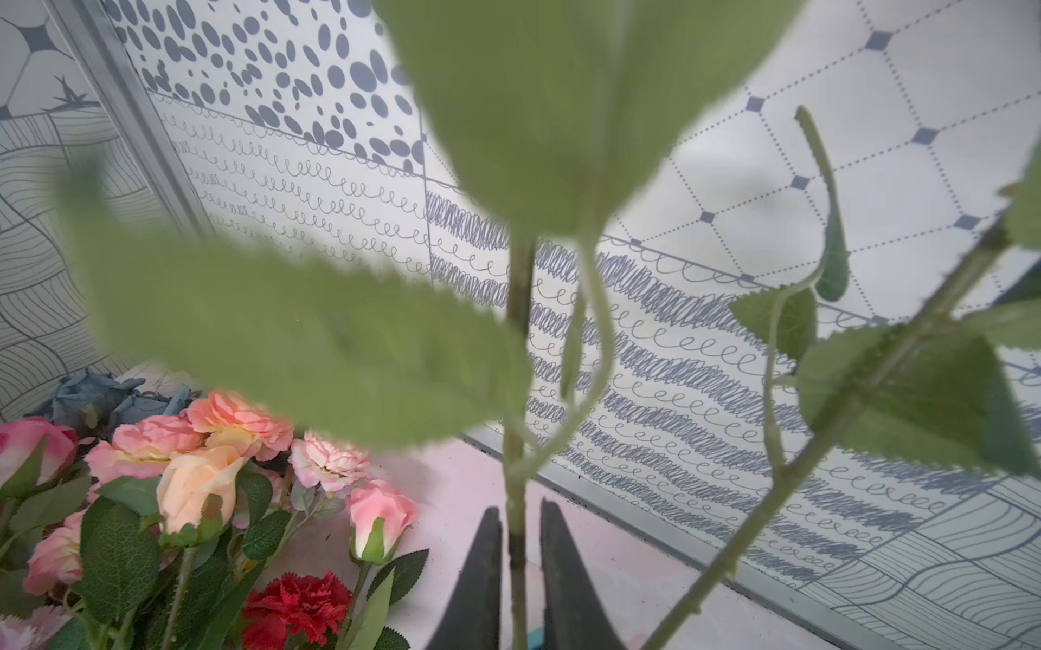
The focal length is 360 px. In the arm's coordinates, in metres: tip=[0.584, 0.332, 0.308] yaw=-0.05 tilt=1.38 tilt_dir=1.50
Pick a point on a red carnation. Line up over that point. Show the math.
Red carnation: at (305, 603)
Spot straight below the gripper: (517, 525)
Gap right in the image ≈ -0.125 m
Gap up in the image ≈ 0.042 m, after correcting for the viewing angle (in raw pixels, the point is below the landing spot)
Image right, in the arm's axes = (cos(yaw), sin(yaw)) = (cos(-0.05), sin(-0.05)) = (0.999, -0.050)
Image up, in the arm's axes = (-sin(yaw), cos(yaw)) = (0.050, 0.999)
Move = gap right × image right + gap up × image up = -0.125 × (0.999, -0.050) + 0.042 × (0.050, 0.999) = (-0.123, 0.048) m
Goal = tip + move = (0.584, 0.332) + (-0.123, 0.048) = (0.461, 0.380) m
Distance to move = √((-0.123)² + 0.048²) = 0.132 m
Lined up before moving (within 0.02 m)? 0.132 ≥ 0.02, so no
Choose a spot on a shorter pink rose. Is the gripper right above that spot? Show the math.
Shorter pink rose: at (139, 452)
Spot straight below the gripper: (517, 525)
Gap right in the image ≈ -0.251 m
Gap up in the image ≈ 0.102 m
Image right, in the arm's axes = (cos(yaw), sin(yaw)) = (cos(-0.05), sin(-0.05)) = (0.999, -0.050)
Image up, in the arm's axes = (-sin(yaw), cos(yaw)) = (0.050, 0.999)
Move = gap right × image right + gap up × image up = -0.251 × (0.999, -0.050) + 0.102 × (0.050, 0.999) = (-0.246, 0.114) m
Goal = tip + move = (0.584, 0.332) + (-0.246, 0.114) = (0.338, 0.446) m
Distance to move = √((-0.246)² + 0.114²) = 0.271 m
Lined up (within 0.02 m)? 0.271 ≥ 0.02, so no
